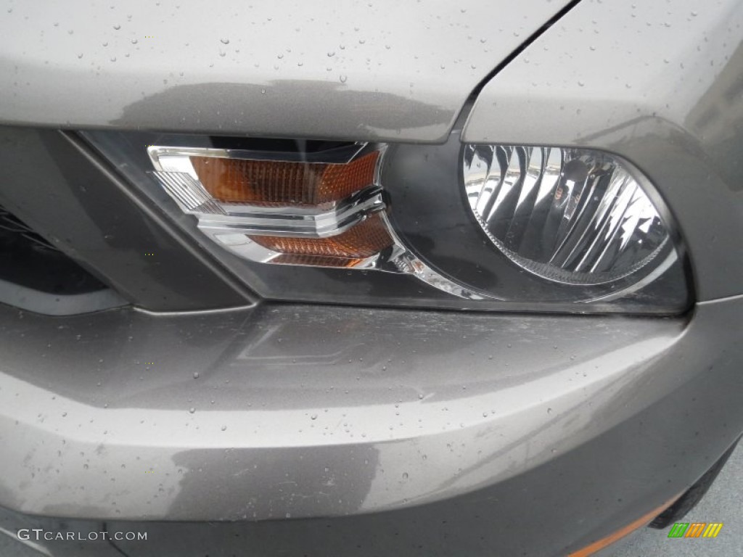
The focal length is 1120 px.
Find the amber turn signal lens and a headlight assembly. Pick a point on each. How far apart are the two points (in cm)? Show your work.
Amber turn signal lens: pixel (282, 180), depth ≈ 87.8 cm
Headlight assembly: pixel (419, 220), depth ≈ 91.1 cm
Offset in the image plane ≈ 11.2 cm
Depth offset = 91.1 − 87.8 = 3.3 cm
Total distance = √(offset in the image plane² + depth offset²) = √(11.2² + 3.3²) = 11.7 cm
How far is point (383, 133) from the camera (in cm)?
82.4
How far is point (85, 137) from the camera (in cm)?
85.9
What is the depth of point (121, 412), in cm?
88.1
